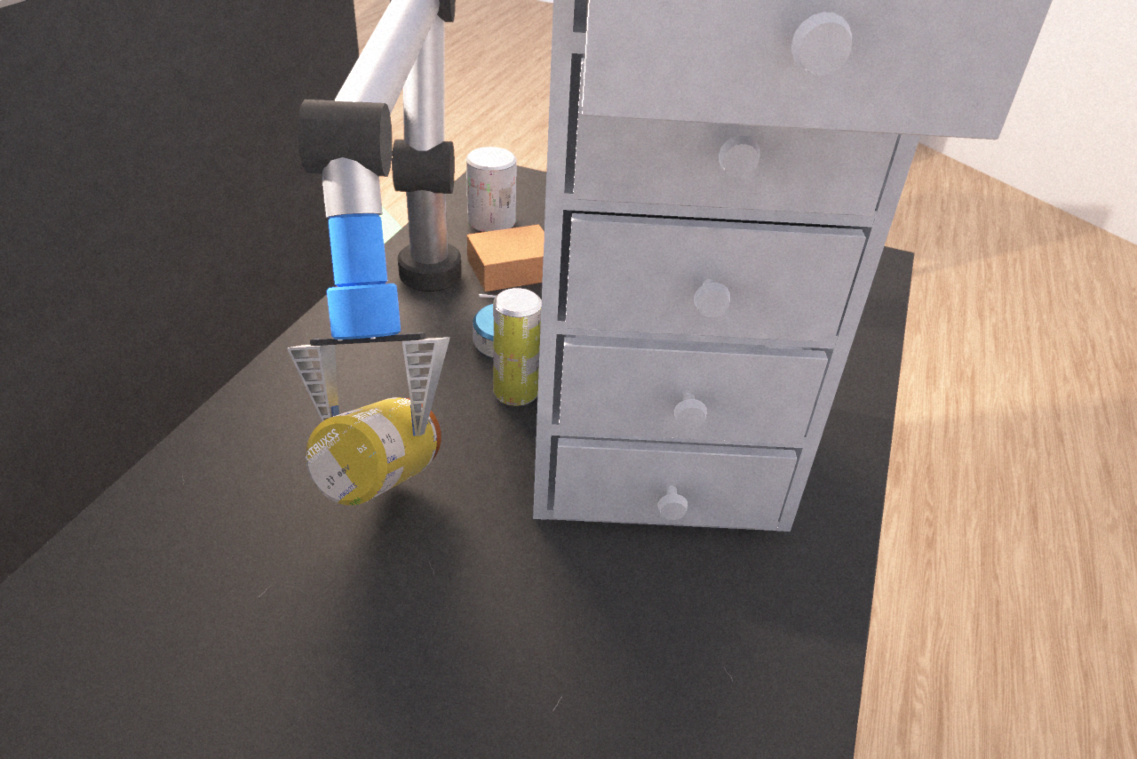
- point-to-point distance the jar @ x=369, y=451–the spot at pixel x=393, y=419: 2.0 inches.
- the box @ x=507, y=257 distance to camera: 45.7 inches.
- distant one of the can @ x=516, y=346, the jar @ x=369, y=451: The can.
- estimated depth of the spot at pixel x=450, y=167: 42.2 inches.
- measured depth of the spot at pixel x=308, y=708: 27.0 inches.
